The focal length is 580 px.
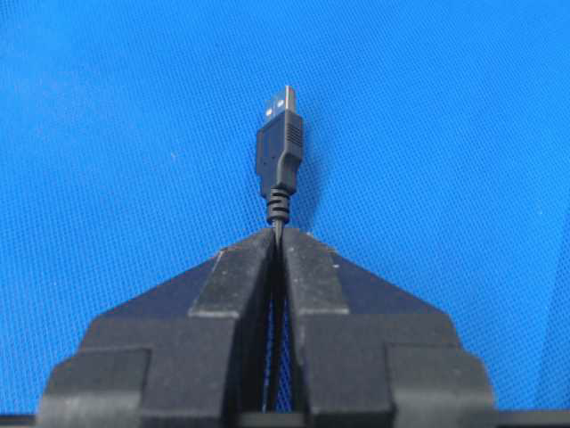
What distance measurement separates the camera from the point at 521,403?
0.156 m

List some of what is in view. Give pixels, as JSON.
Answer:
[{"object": "wire", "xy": [280, 160]}]

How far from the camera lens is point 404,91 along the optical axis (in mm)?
198

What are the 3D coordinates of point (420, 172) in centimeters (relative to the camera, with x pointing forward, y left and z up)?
(18.4, -4.4, 1.6)

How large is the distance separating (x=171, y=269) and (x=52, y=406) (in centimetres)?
10.2

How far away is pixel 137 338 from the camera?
7.5 centimetres

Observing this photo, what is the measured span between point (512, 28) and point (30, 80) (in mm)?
173

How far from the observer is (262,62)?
201 mm

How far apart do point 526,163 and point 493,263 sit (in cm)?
3.8

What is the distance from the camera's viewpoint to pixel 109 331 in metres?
0.077

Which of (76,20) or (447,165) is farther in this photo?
(76,20)

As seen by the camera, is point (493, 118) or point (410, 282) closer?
point (410, 282)

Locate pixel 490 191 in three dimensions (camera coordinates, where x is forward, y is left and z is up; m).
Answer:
(0.183, -0.066, 0.010)

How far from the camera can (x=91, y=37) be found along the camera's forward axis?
0.668ft

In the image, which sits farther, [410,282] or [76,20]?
[76,20]

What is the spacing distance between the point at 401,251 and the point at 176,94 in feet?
0.296

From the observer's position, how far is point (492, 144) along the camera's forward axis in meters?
0.191

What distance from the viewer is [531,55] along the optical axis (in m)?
0.210
